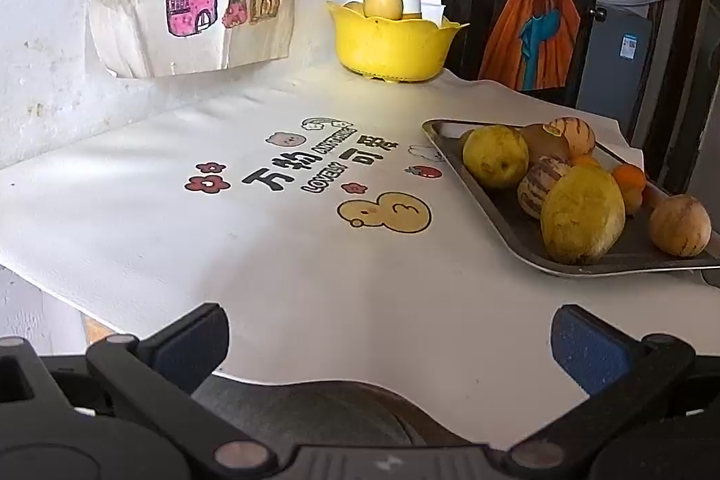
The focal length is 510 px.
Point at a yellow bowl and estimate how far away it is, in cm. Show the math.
Pixel: (410, 50)
Endpoints: (336, 37), (447, 55)
Size in the image = √((447 - 336)² + (55 - 37)²) = 112 px
True size ≈ 16.6 cm
Distance from the camera = focal length · true size / size in the image = 510 · 16.6 / 112 = 75.6 cm
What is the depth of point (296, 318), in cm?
22.2
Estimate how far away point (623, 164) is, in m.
0.482
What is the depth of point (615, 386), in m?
0.074
